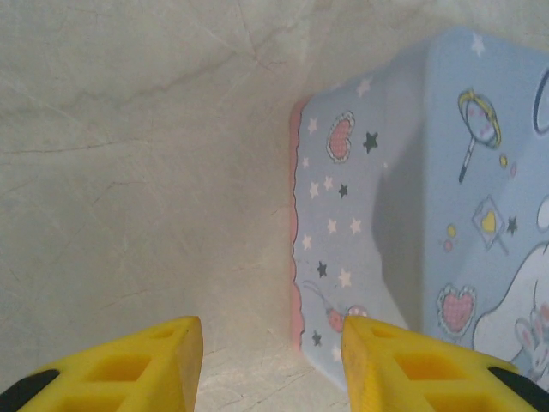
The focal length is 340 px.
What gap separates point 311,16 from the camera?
0.507ft

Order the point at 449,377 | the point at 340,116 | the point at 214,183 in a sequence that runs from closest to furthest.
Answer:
the point at 449,377 → the point at 340,116 → the point at 214,183

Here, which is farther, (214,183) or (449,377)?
(214,183)

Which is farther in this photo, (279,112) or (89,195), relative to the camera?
(279,112)

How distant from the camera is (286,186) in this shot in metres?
0.154

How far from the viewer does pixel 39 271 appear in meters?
0.113

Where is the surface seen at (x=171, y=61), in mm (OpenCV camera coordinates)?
(-38, -56, 128)

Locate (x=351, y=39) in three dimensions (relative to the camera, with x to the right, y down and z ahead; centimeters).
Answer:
(4.0, -8.3, 16.5)

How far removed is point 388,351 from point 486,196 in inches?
2.35

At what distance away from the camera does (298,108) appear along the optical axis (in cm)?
14.9

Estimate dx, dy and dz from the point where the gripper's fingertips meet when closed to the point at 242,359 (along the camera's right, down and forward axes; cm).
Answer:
(-1.3, 3.2, 5.5)

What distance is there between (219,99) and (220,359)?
109 mm

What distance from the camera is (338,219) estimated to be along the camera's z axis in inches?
4.72

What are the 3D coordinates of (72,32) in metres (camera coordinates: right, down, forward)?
(-0.067, -0.059, 0.113)

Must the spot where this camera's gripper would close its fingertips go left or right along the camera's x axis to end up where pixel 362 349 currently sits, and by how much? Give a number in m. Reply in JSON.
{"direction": "right", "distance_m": 0.020}

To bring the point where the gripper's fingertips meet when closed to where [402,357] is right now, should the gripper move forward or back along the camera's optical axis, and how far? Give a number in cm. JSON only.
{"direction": "back", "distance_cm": 2.3}

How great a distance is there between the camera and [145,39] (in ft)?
0.405

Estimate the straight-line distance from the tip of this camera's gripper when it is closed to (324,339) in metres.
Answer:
0.049

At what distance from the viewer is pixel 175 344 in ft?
0.236

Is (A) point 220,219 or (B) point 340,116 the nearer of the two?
(B) point 340,116

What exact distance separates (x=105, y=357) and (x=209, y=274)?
0.235ft

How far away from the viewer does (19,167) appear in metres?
0.108

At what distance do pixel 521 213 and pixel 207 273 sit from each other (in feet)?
0.376

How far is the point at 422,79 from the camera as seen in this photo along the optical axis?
8.4 cm

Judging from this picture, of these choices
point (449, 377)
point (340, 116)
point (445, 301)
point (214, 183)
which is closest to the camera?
point (449, 377)
